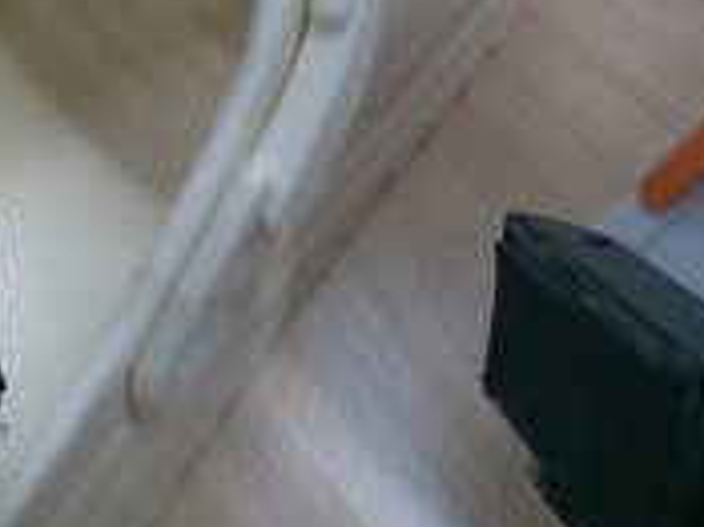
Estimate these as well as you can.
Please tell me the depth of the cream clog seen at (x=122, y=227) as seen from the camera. Approx. 0.191 metres
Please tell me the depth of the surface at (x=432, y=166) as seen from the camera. Approx. 0.203 metres
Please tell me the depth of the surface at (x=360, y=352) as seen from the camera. Approx. 0.186 metres
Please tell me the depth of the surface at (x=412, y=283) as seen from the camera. Approx. 0.193 metres
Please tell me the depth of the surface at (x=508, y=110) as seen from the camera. Approx. 0.211 metres
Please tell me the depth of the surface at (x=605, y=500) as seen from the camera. Approx. 0.089 metres
